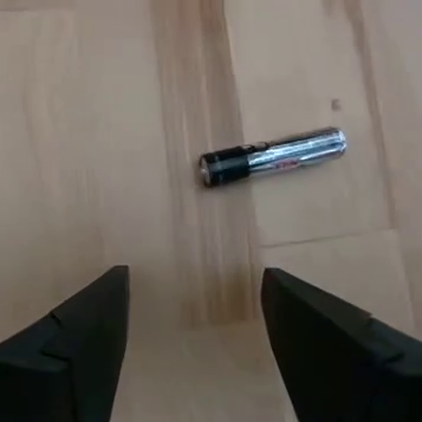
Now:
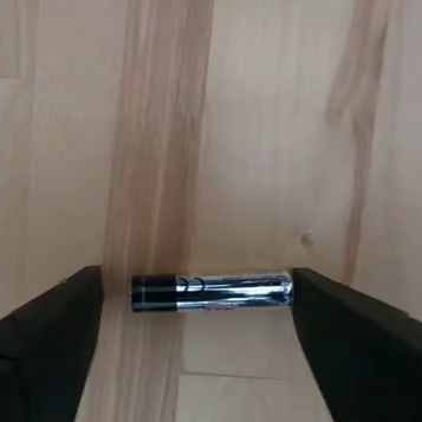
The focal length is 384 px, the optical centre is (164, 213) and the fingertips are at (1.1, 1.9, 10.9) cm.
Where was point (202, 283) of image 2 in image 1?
[267, 145]
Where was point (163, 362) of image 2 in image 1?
[242, 237]
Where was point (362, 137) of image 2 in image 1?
[354, 18]
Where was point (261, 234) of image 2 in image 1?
[299, 105]
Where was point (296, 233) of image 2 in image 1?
[326, 101]
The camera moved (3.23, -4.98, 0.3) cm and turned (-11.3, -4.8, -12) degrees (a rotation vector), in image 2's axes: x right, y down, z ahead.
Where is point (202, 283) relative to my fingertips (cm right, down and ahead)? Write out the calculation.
In image 1: (267, 145)
Lens distortion: small
Without the rotation = (267, 145) rotated by (11.3, 4.8, 12) degrees = (330, 89)
Shift in y = 89 − 283 = -194 px
Pixels from centre = 89 − 213 = -124 px
Depth = (focal length × move down − pixels from centre × move ahead) ÷ shift = (384 × (-4.98) − (-124) × 0.3) ÷ (-194) = (-1912.32 − (-37.2)) ÷ (-194) = -1875.12 ÷ (-194) = 9.7 cm
Right of the camera = (x − centre x) × depth ÷ focal length = (202 − 164) × 9.7 ÷ 384 = 1.0 cm
Down from the camera = (y − centre y) × depth ÷ focal length = (283 − 213) × 9.7 ÷ 384 = 1.8 cm
From the fingertips = (right, down, depth) − fingertips = (1.0, 1.8, 9.7) − (1.1, 1.9, 10.9) = (-0.1, -0.1, -1.2) cm
Between the fingers? yes
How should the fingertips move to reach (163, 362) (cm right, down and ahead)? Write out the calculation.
In image 1: (242, 237)
Lens distortion: small
Without the rotation = (242, 237) rotated by (11.3, 4.8, 12) degrees = (277, 181)
Shift in y = 181 − 362 = -181 px
Pixels from centre = 181 − 213 = -32 px
Depth = (focal length × move down − pixels from centre × move ahead) ÷ shift = (384 × (-4.98) − (-32) × 0.3) ÷ (-181) = (-1912.32 − (-9.6)) ÷ (-181) = -1902.72 ÷ (-181) = 10.5 cm
Right of the camera = (x − centre x) × depth ÷ focal length = (163 − 164) × 10.5 ÷ 384 = 0.0 cm
Down from the camera = (y − centre y) × depth ÷ focal length = (362 − 213) × 10.5 ÷ 384 = 4.1 cm
From the fingertips = (right, down, depth) − fingertips = (0.0, 4.1, 10.5) − (1.1, 1.9, 10.9) = (-1.1, 2.2, -0.4) cm
Between the fingers? no
